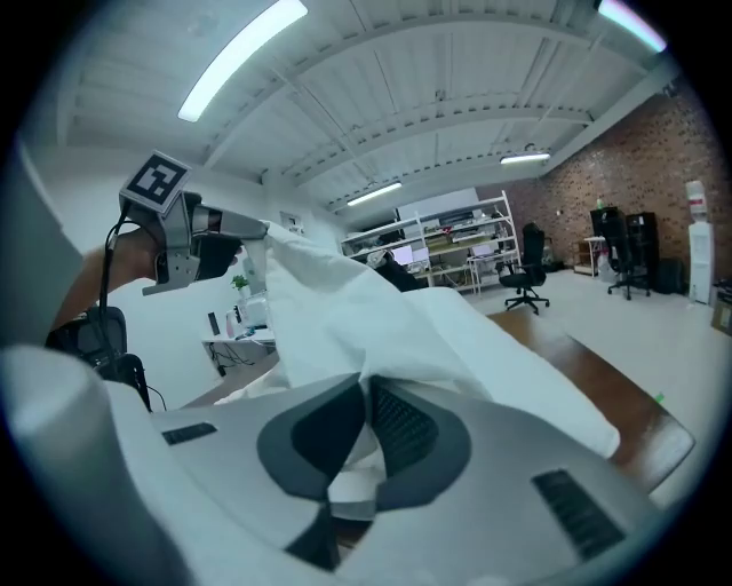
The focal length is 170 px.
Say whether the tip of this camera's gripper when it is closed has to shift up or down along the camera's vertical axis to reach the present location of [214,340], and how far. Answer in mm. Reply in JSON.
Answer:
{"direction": "down", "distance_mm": 351}

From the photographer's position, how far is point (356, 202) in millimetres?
3229

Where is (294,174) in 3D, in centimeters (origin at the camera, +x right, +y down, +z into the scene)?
(-123.7, -196.3, 240.7)

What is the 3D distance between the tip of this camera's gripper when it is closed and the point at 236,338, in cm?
127.3

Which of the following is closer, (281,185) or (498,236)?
(281,185)

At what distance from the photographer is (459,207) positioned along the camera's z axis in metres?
3.09

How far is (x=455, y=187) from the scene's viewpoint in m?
3.37

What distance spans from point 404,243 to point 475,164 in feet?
7.78

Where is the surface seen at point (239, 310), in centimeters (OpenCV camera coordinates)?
(-104.6, 15.4, 119.5)

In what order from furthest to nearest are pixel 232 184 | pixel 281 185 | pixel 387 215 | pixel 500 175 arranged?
pixel 387 215, pixel 500 175, pixel 281 185, pixel 232 184

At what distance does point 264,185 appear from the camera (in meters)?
2.09

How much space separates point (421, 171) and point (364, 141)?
67.47 inches

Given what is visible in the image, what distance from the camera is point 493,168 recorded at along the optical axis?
2929 mm

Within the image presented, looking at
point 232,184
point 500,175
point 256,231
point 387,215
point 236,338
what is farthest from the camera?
point 387,215

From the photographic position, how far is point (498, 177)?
300.4 centimetres

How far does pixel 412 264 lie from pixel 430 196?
2057mm

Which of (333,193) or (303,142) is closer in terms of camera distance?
(303,142)

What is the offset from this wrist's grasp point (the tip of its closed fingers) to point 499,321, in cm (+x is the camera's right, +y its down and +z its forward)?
(43.0, 4.2, 36.5)

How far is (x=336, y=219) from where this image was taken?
426.2 cm

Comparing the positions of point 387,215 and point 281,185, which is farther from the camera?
point 387,215

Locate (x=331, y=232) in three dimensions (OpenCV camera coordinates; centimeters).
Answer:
(-87.5, -138.0, 384.0)

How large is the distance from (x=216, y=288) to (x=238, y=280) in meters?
0.63

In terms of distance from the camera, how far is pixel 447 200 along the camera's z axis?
5100 millimetres

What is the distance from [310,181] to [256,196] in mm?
931

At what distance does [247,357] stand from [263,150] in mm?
2481

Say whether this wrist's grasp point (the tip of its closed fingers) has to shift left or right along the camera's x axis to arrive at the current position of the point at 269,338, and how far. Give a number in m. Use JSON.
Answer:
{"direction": "left", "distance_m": 0.529}

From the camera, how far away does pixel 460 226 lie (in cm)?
308.9
